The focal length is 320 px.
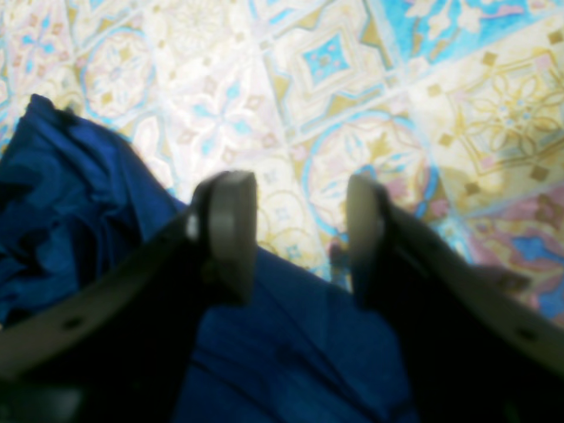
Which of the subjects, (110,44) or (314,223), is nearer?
(314,223)

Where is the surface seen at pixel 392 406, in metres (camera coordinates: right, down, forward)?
(0.066, 0.117, 0.189)

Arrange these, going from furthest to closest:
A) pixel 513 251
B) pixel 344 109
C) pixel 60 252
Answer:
pixel 60 252, pixel 344 109, pixel 513 251

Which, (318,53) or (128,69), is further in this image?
(128,69)

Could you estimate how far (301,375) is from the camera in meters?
0.208

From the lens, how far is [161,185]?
0.891 feet

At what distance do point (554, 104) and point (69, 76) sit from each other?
39.3cm

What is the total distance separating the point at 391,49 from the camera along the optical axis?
210 millimetres

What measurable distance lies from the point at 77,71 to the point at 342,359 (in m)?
0.345

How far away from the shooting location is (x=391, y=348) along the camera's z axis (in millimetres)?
194

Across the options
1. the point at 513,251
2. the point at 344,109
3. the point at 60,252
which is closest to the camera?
the point at 513,251

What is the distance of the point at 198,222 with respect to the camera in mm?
87

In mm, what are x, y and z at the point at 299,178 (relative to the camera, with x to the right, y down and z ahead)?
(13, -24, 228)

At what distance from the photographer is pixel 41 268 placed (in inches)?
11.45

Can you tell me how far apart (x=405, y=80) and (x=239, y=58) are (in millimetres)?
126

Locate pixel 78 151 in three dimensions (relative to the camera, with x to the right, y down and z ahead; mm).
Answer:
(-178, -52, 289)

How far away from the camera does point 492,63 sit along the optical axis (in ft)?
0.617

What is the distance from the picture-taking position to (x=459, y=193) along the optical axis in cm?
19.0

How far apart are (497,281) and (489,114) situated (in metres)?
0.099

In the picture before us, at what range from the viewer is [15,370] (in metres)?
0.045

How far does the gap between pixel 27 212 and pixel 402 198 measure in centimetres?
32.3

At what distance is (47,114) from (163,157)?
0.432 ft

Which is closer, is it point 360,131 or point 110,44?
point 360,131
